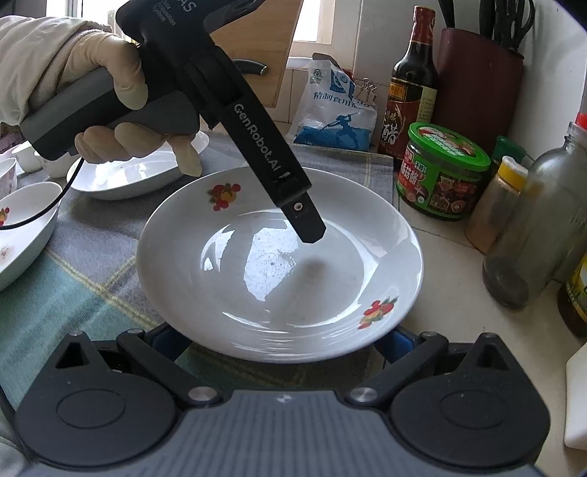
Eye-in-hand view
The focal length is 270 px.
### As seen in the photo, which lies farther from the camera: the surface at (122, 249) or the surface at (305, 140)?
A) the surface at (122, 249)
B) the surface at (305, 140)
B)

### Which of the surface at (377, 201) and the surface at (142, 70) is at the greater distance from the camera?
A) the surface at (142, 70)
B) the surface at (377, 201)
B)

### I'd like the distance from the camera to the surface at (110, 57).
A) 0.090 m
B) 0.043 m
A)

